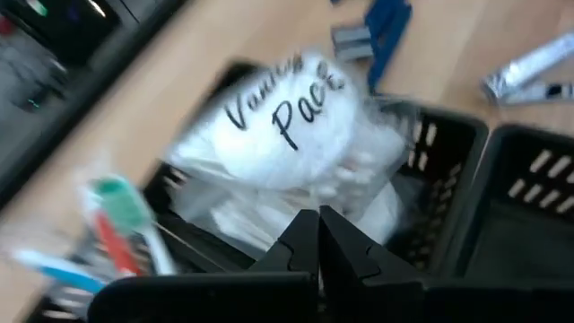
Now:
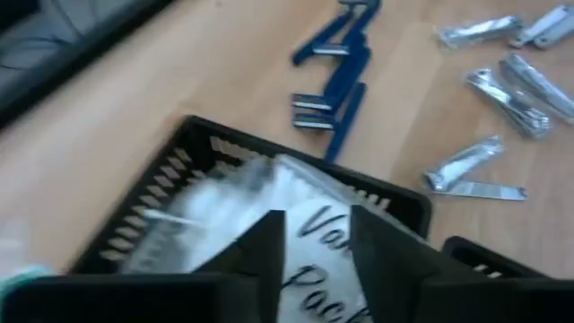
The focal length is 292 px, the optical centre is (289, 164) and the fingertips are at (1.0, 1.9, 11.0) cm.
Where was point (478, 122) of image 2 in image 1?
[559, 18]
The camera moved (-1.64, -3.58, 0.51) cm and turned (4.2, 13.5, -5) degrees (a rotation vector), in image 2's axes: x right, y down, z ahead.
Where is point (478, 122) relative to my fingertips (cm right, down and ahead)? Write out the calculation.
Match in image 1: (559, 18)
Lens distortion: small
With the camera's turn undone = (559, 18) rotated by (-4.2, -13.5, 5) degrees = (456, 81)
Disparity in y = 81 − 122 = -41 px
Pixels from centre = 81 − 164 = -83 px
Depth = (focal length × move down − pixels from centre × move ahead) ÷ disparity = (292 × (-3.58) − (-83) × 0.51) ÷ (-41) = (-1045.36 − (-42.33)) ÷ (-41) = -1003.03 ÷ (-41) = 24.5 cm
Right of the camera ≈ 16.1 cm
Down from the camera ≈ -3.6 cm
From the fingertips = (right, down, depth) − fingertips = (16.1, -3.6, 24.5) − (1.0, 1.9, 11.0) = (15.1, -5.5, 13.5) cm
Between the fingers? no
